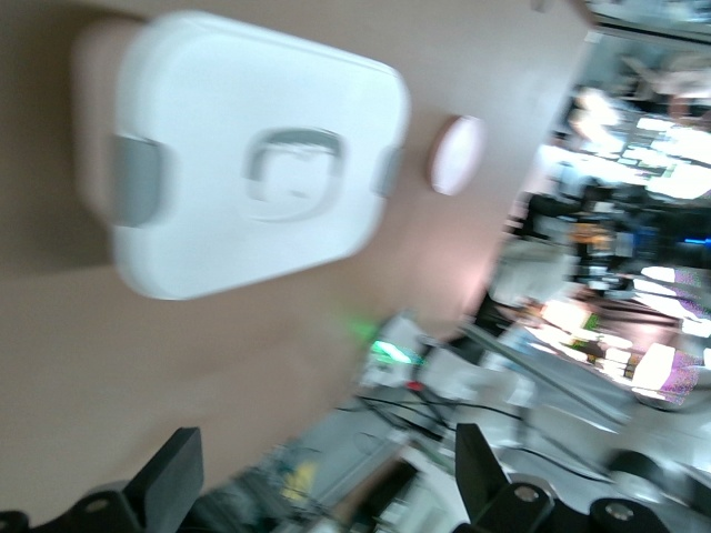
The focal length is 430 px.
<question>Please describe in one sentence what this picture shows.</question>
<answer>A tilted, blurry view from a gripper-mounted camera shows a white lidded container with grey latches and a small round white object on a plain beige surface, with cables and cluttered equipment beyond.</answer>
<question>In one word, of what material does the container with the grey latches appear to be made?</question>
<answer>Plastic</answer>
<question>What's the z-distance of the box @ 243,146 from the camera, in millimetres?</question>
<answer>368 mm.</answer>
<question>How far is the surface at 171,102 from me, looking through this camera, in millimetres?</question>
<answer>305 mm.</answer>
